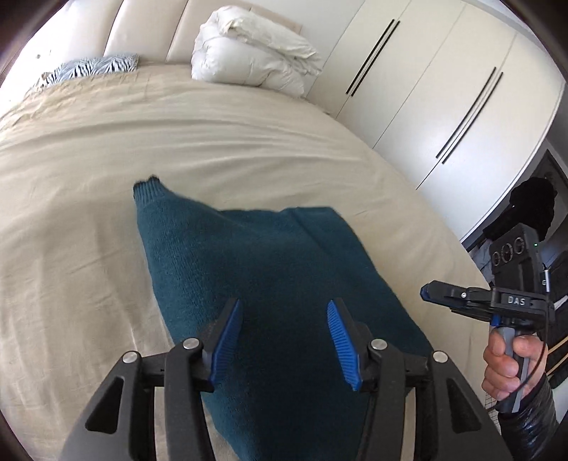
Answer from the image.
The nearer to the camera, of point 330,94 and point 336,209, is point 336,209.
The distance from the camera to point 308,307 is 6.5 inches.
As for point 296,97 and point 252,234, the farther away is point 296,97.
